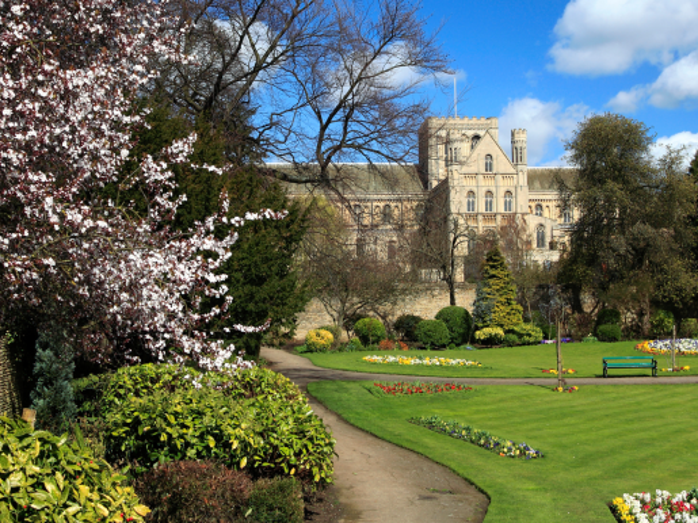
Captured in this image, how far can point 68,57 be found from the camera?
7.10 meters

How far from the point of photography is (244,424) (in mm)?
6401

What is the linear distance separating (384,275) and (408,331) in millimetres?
2991

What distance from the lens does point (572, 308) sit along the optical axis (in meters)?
35.2

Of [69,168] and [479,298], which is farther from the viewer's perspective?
[479,298]

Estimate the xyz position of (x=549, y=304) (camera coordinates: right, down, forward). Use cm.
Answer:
(1031, 220, 3422)

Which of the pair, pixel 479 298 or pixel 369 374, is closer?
pixel 369 374

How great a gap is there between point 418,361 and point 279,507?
707 inches

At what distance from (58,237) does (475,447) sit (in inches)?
271

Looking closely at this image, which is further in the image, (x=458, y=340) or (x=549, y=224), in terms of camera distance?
(x=549, y=224)

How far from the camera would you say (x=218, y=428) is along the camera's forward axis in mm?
6482

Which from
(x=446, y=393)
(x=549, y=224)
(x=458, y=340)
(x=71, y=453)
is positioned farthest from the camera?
(x=549, y=224)

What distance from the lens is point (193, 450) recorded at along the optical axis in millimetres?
6326

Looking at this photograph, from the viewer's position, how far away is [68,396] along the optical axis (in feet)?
29.3

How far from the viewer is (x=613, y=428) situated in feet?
37.8

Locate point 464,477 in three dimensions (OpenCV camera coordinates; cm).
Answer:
(144, 270, 828)

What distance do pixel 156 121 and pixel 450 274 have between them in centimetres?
2605

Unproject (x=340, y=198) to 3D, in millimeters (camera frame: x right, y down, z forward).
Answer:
(-196, -1488, 15632)

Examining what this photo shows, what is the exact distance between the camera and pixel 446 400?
48.2 ft

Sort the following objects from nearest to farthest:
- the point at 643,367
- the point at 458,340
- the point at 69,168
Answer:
the point at 69,168
the point at 643,367
the point at 458,340

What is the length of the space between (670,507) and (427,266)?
3048 centimetres

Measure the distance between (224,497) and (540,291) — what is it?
32083mm

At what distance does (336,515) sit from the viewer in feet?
22.1
